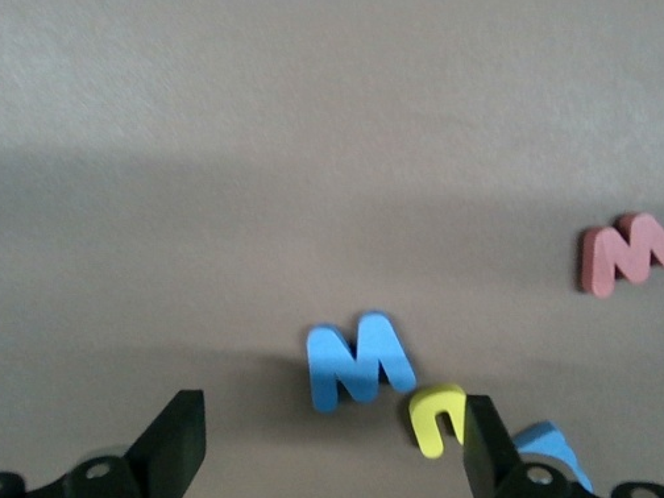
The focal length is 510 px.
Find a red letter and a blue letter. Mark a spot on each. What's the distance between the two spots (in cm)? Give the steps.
Red letter: pixel (629, 254), depth ≈ 18.4 cm
Blue letter: pixel (360, 362), depth ≈ 18.5 cm
Gap in the image plane ≈ 10.5 cm
Depth gap = 18.5 - 18.4 = 0.1 cm
Distance = sqrt(gap in the image plane^2 + depth gap^2) = sqrt(10.5^2 + 0.1^2) = 10.5 cm
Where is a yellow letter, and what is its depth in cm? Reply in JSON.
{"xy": [426, 419], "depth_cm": 18.9}
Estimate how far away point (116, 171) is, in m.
0.18
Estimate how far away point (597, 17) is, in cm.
17.8
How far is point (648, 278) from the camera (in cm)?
19.2
